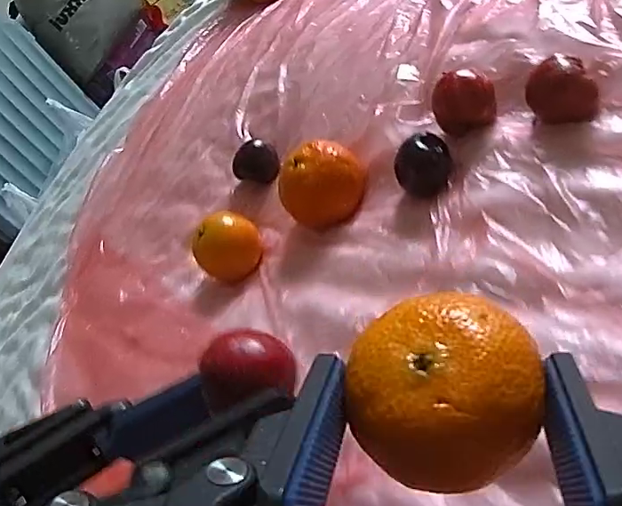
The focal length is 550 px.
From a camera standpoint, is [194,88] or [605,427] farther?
[194,88]

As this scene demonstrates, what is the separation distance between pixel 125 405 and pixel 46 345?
0.811 ft

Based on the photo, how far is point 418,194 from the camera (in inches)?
9.76

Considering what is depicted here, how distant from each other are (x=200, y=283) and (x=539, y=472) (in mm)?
216

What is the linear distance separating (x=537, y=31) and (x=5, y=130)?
1448mm

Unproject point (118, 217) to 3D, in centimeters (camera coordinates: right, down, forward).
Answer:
(-14.9, -2.5, 40.1)

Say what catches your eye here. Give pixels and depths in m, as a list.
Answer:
- larger orange (322, 182): 0.269 m

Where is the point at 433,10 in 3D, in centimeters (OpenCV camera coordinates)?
(7.3, -15.5, 32.0)

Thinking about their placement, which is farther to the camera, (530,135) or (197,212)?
(197,212)

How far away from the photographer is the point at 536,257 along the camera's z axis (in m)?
0.189

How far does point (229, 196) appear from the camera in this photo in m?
0.343

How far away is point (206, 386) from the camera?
0.563ft

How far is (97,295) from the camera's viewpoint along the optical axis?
359 mm

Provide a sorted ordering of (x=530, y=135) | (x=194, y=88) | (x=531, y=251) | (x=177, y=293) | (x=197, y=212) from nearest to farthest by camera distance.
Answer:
(x=531, y=251), (x=530, y=135), (x=177, y=293), (x=197, y=212), (x=194, y=88)

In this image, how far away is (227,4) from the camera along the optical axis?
0.561 meters

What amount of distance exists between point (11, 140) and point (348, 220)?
138.0cm

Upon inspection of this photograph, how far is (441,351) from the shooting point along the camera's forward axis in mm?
103

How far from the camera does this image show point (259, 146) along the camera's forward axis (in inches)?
12.95
